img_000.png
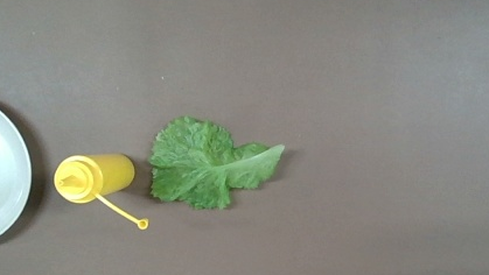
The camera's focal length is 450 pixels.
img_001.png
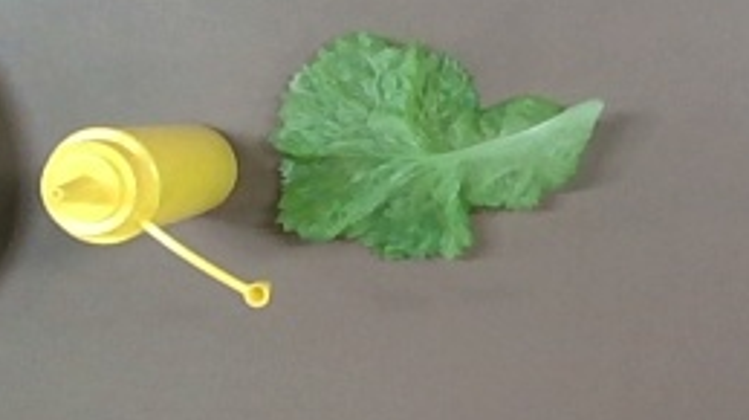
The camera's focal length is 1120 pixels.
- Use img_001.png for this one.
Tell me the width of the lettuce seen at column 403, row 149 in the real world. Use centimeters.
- 14 cm
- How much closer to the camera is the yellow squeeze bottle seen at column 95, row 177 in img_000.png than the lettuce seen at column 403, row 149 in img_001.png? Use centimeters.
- 13 cm
